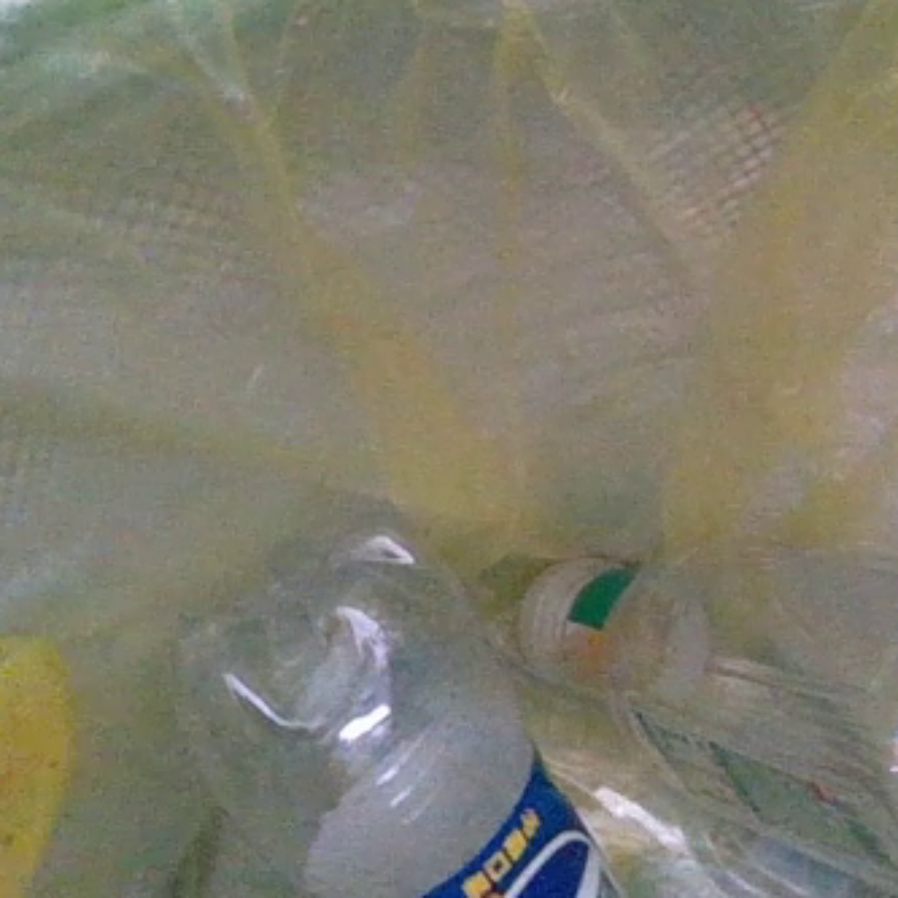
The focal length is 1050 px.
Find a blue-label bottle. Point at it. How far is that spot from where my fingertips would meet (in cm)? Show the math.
Where the fingertips would meet: pixel (580, 694), depth ≈ 9.3 cm
Blue-label bottle: pixel (435, 780), depth ≈ 20.8 cm
Ahead = object depth - fingertip depth = 20.8 - 9.3 = 11.5 cm
Right of the fingertips ≈ -2.7 cm
Down from the fingertips ≈ 6.0 cm
Distance = √(ahead² + right² + down²) = √(11.5² + (-2.7)² + 6.0²) = 13.2 cm
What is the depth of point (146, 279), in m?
0.129
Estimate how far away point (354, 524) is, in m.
0.217
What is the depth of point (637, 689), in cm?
25.9
